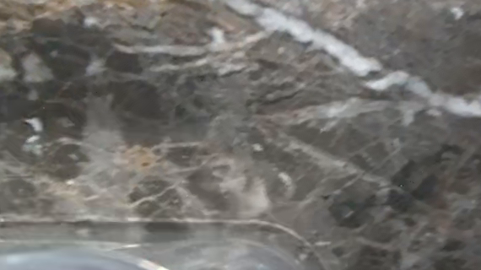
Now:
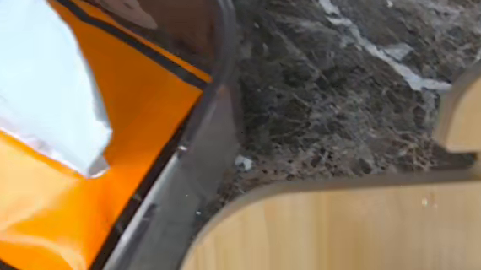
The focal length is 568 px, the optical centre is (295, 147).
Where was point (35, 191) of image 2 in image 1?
out of view
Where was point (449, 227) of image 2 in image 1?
moved
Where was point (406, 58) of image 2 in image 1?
out of view
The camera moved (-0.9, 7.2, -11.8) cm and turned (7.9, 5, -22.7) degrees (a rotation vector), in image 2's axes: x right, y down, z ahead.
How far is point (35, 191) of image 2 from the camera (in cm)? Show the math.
Same point in image 1: out of view, so can't triangulate
Depth ≈ 17.0 cm
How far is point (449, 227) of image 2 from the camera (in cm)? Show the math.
Same point in image 1: it moved, so can't triangulate
Depth ≈ 8.4 cm
